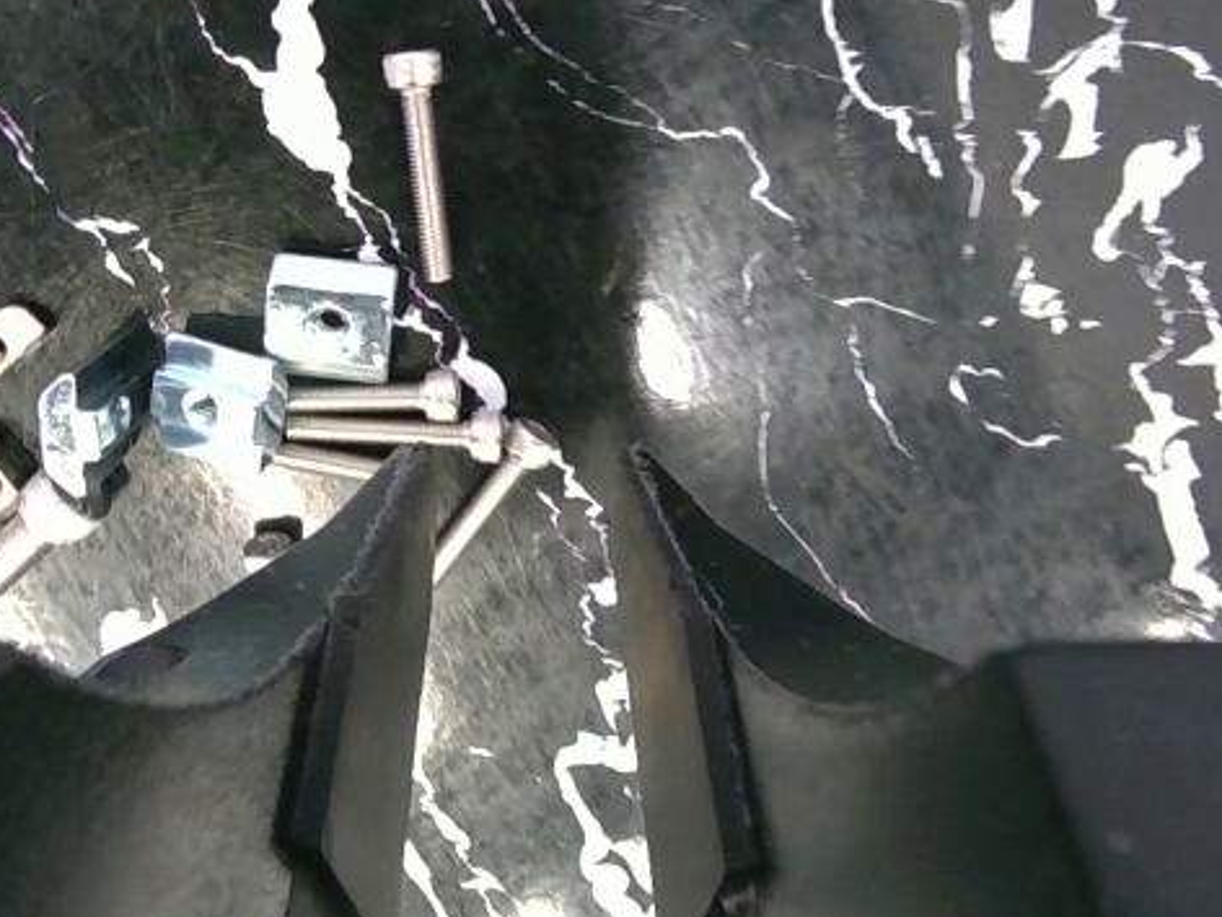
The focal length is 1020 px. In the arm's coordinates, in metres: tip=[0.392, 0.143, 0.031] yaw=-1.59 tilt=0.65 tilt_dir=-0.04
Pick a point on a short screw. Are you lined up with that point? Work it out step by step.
Short screw: pixel (433, 397)
Where the gripper would land, going straight down: (521, 439)
Error right in the picture ≈ -0.013 m
Error up in the picture ≈ 0.008 m
Picture right, in the arm's axes = (cos(yaw), sin(yaw)) = (cos(-1.59), sin(-1.59)) = (-0.019, -1.000)
Picture up, in the arm's axes = (-sin(yaw), cos(yaw)) = (1.000, -0.019)
Move = error right · picture right + error up · picture up = -0.013 · (-0.019, -1.000) + 0.008 · (1.000, -0.019) = (0.008, 0.013) m
New position = tip + move = (0.392, 0.143) + (0.008, 0.013) = (0.400, 0.156) m
Distance to move = √(0.008² + 0.013²) = 0.015 m
Lined up (within 0.02 m)? 0.015 < 0.02, so yes
